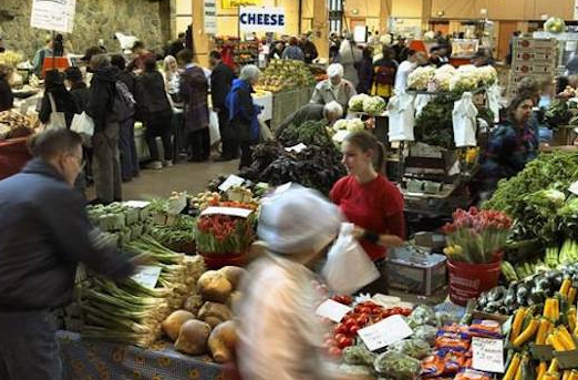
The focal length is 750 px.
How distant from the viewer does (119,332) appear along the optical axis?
3720 mm

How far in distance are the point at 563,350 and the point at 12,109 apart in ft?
26.6

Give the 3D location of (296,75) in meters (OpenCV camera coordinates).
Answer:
(0.14, -2.17, 14.24)

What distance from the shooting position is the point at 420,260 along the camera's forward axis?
5.35 meters

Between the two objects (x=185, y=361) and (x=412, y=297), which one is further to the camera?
(x=412, y=297)

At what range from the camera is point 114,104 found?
8620 millimetres

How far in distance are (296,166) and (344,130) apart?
7.02ft

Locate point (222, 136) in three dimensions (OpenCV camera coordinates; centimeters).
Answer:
(-101, -80, 1133)

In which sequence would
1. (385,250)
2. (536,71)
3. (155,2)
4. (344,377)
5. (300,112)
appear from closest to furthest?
(344,377) < (385,250) < (300,112) < (536,71) < (155,2)

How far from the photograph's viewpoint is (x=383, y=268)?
4.68 metres

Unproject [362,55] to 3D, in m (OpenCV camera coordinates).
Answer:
(1.52, -2.76, 15.36)

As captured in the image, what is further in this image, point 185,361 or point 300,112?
point 300,112

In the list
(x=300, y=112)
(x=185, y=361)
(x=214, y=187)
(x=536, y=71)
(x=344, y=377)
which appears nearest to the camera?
(x=344, y=377)

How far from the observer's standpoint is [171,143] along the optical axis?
37.1ft

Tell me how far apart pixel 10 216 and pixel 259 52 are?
53.0ft

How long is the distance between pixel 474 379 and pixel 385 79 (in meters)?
11.0

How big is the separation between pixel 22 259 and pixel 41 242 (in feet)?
0.34

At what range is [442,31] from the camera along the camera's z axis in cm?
2810

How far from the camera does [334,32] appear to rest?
27.9 m

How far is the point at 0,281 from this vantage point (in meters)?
3.10

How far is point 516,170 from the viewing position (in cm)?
640

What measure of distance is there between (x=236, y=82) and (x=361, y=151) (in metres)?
6.38

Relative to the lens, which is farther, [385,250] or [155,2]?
[155,2]
